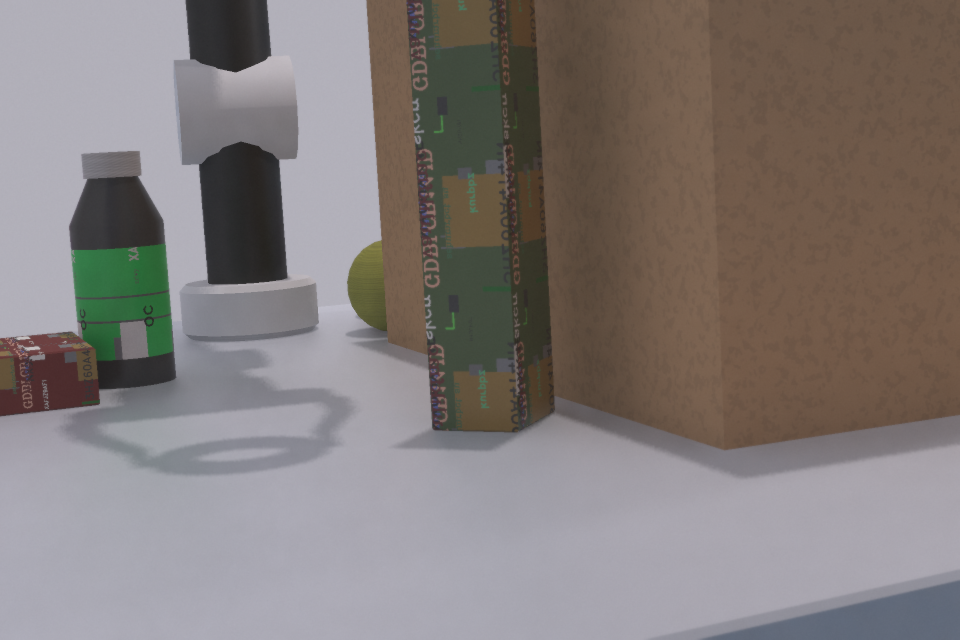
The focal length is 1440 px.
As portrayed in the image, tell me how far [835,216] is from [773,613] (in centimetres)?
22.5

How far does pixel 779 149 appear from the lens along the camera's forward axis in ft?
1.70

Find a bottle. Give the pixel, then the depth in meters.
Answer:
(121, 274), 0.742 meters

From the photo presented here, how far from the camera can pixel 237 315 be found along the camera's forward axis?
0.91 m

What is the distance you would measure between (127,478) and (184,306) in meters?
0.41

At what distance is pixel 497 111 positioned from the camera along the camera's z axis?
1.836 ft

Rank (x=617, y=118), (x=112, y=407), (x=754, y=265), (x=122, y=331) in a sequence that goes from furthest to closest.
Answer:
1. (x=122, y=331)
2. (x=112, y=407)
3. (x=617, y=118)
4. (x=754, y=265)

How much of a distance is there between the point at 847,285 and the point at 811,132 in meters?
0.06

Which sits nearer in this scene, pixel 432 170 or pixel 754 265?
pixel 754 265

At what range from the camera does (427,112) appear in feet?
1.87

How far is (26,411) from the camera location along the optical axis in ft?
2.25

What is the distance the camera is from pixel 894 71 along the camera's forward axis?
1.756 feet

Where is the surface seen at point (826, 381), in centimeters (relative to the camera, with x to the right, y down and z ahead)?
(12.9, 2.3, 53.6)

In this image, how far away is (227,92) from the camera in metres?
0.91

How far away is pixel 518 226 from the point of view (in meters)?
0.57

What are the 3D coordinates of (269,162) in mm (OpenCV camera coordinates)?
(-136, -102, 932)

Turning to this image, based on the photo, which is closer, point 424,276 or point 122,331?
point 424,276

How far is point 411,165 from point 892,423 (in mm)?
343
